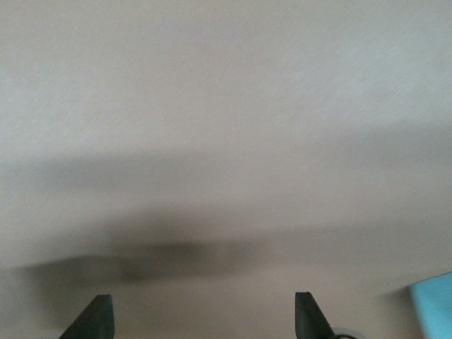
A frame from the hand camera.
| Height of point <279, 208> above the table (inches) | 0 |
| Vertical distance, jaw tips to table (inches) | 4 |
